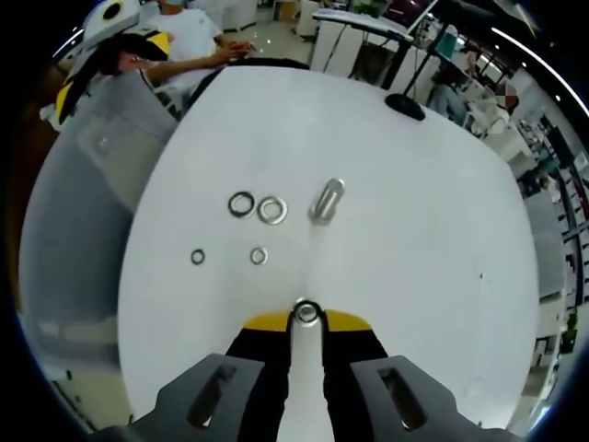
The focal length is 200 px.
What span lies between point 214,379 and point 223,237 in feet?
0.593

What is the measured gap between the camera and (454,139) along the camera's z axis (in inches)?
14.73

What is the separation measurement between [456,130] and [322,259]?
587 mm

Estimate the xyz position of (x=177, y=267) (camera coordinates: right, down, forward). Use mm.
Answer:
(-145, 50, 192)

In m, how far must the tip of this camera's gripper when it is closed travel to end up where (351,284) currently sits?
0.101

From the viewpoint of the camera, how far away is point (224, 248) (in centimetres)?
20.8

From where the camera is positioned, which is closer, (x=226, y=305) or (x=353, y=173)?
(x=226, y=305)

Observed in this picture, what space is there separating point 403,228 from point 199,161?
30.7cm

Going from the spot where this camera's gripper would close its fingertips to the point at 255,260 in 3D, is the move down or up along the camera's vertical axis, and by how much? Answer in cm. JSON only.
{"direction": "up", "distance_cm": 2.3}

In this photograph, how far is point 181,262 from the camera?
19.5 centimetres

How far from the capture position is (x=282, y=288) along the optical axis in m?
0.201

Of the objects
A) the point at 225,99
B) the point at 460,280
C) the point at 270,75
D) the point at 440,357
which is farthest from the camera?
the point at 270,75

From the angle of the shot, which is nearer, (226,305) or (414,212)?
(226,305)

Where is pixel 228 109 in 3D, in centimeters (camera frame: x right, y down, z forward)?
(-13.2, -21.2, 29.3)

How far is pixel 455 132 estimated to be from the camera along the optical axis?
0.394 metres

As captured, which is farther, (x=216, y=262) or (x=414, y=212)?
(x=414, y=212)

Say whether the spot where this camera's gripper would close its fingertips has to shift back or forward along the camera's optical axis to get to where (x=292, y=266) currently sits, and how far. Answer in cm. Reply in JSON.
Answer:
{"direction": "forward", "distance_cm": 8.6}

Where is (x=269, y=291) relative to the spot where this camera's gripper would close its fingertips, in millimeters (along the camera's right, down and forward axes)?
(-38, 9, 73)

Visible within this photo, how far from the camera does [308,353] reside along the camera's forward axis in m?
0.178

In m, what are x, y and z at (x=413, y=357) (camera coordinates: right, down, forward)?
(0.150, 0.176, 0.182)

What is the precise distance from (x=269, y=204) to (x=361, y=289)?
149mm

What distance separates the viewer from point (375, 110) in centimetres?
34.3

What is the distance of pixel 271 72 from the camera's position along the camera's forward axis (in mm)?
359

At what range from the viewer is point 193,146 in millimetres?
255

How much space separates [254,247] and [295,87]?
13.54 inches

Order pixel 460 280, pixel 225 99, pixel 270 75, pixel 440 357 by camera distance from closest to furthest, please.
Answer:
pixel 440 357 < pixel 460 280 < pixel 225 99 < pixel 270 75

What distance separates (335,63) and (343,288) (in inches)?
84.55
